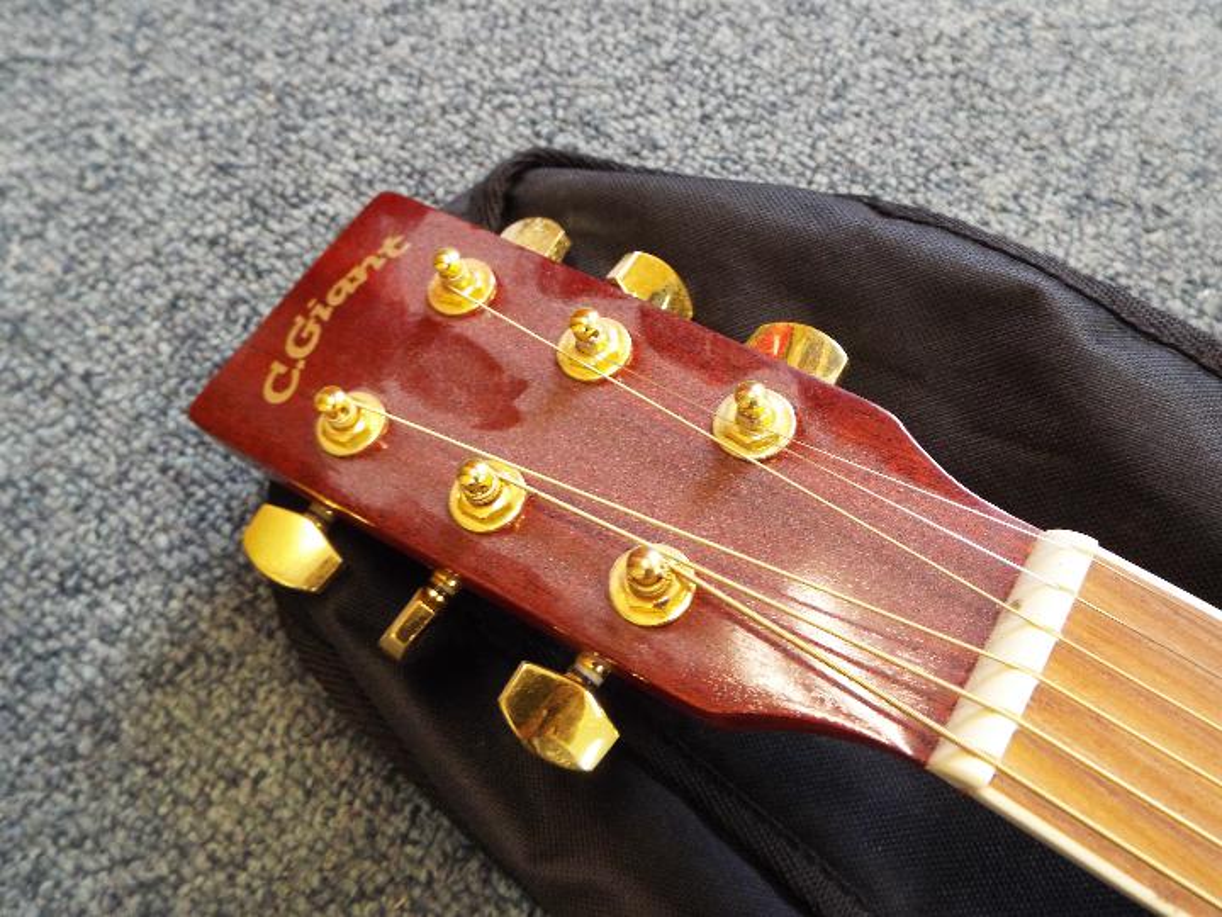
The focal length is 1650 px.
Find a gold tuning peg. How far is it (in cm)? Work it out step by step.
Location: (560, 712)
Opposite edges: (518, 666), (603, 754)
Apparent span = √((603 - 518)² + (754 - 666)²) = 122 px
Real span ≈ 2.0 cm
Distance = focal length · real span / apparent span = 1650 · 2.0 / 122 = 27.0 cm
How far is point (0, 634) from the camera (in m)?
0.360
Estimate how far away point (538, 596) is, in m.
0.275
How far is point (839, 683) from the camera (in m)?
0.265
